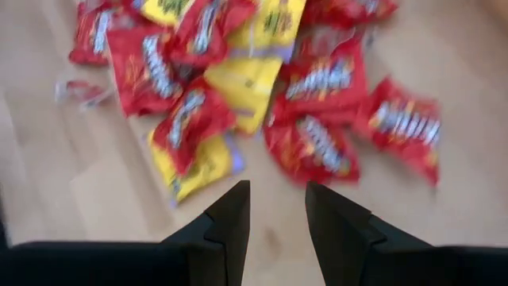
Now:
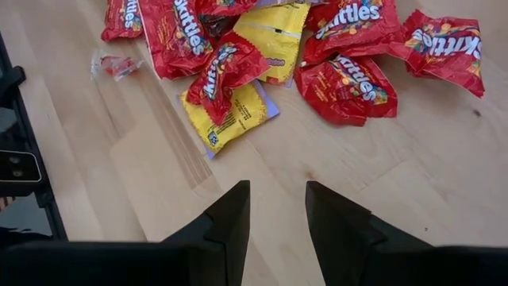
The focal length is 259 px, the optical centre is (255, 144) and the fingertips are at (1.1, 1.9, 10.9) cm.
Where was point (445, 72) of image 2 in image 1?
[406, 155]
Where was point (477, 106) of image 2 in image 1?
[432, 189]
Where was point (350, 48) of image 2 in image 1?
[319, 112]
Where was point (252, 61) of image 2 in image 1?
[219, 114]
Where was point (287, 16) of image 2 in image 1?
[259, 69]
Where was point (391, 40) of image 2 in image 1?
[358, 111]
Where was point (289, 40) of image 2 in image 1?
[259, 94]
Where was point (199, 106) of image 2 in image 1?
[164, 152]
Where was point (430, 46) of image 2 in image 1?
[393, 126]
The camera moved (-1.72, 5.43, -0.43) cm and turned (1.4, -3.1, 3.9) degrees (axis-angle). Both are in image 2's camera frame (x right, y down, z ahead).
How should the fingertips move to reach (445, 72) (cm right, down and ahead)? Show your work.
In image 1: (406, 155)
Lens distortion: small
Without the rotation = (406, 155) rotated by (-1.4, 3.1, -3.9) degrees = (426, 151)
Parallax in y = 151 - 72 = 79 px
Pixels from centre = 151 - 144 = 7 px
Depth = (focal length * move down - pixels from centre * move ahead) / parallax = (259 * 5.43 - 7 * (-0.43)) / 79 = (1406.37 - (-3.01)) / 79 = 1409.38 / 79 = 17.8 cm
Right of the camera: about 13.3 cm
Down from the camera: about -5.0 cm
From the fingertips = (right, down, depth) - fingertips = (13.3, -5.0, 17.8) - (1.1, 1.9, 10.9) = (12.2, -6.9, 6.9) cm
Is that point where the fingertips would close? no
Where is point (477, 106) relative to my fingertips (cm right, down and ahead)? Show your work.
In image 1: (432, 189)
Lens distortion: small
Without the rotation = (432, 189) rotated by (-1.4, 3.1, -3.9) degrees = (457, 184)
Parallax in y = 184 - 106 = 78 px
Pixels from centre = 184 - 144 = 40 px
Depth = (focal length * move down - pixels from centre * move ahead) / parallax = (259 * 5.43 - 40 * (-0.43)) / 78 = (1406.37 - (-17.2)) / 78 = 1423.57 / 78 = 18.3 cm
Right of the camera: about 15.9 cm
Down from the camera: about -2.8 cm
From the fingertips = (right, down, depth) - fingertips = (15.9, -2.8, 18.3) - (1.1, 1.9, 10.9) = (14.8, -4.7, 7.4) cm
Is that point where the fingertips would close? no
